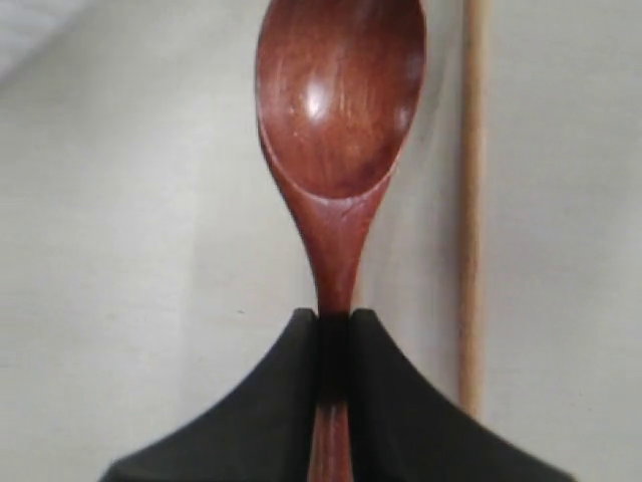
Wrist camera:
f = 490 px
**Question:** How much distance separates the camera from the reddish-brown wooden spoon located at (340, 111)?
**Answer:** 10.6 centimetres from the camera.

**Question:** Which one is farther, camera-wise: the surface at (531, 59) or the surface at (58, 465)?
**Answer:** Looks like the surface at (58, 465).

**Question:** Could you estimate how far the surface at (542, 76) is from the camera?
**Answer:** Around 13.7 centimetres.

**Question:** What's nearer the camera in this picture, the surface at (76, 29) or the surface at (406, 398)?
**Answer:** Should be the surface at (406, 398).

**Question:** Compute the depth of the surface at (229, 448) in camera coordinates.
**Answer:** I'd estimate 6.1 centimetres.

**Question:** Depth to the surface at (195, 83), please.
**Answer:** About 14.0 centimetres.

